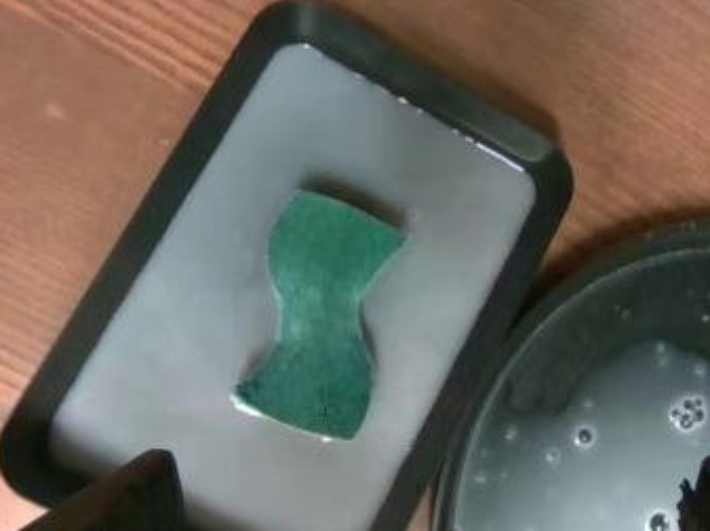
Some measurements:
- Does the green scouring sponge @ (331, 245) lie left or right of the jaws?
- Left.
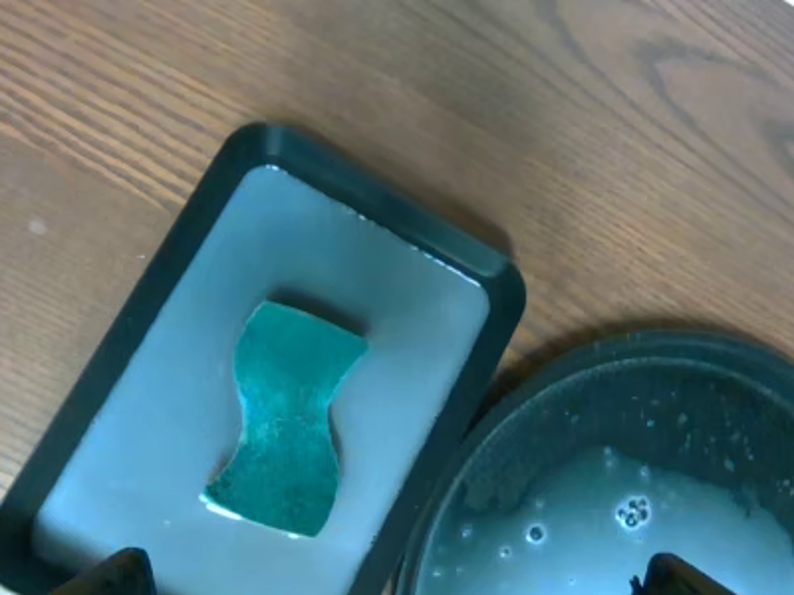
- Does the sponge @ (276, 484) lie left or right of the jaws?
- Left.
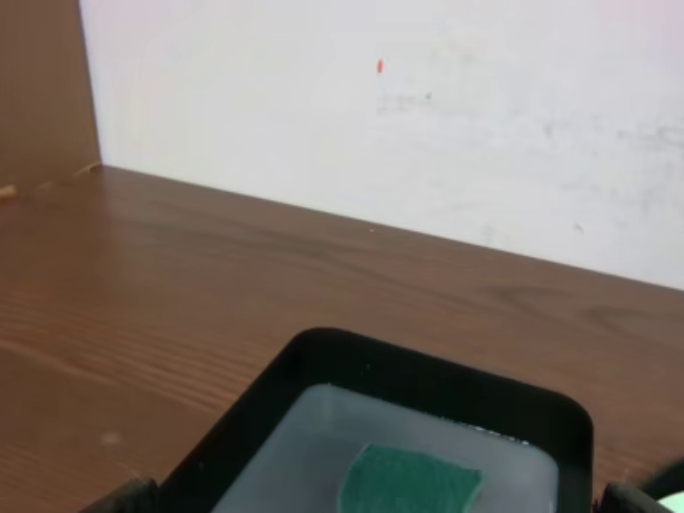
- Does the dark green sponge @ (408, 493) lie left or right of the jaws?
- Right.
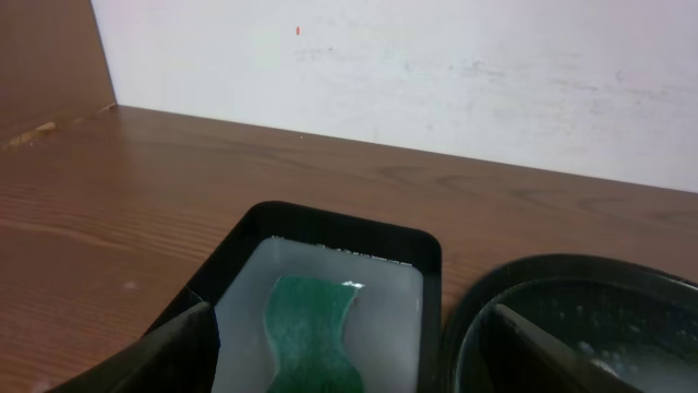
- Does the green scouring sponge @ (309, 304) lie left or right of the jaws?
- Left.
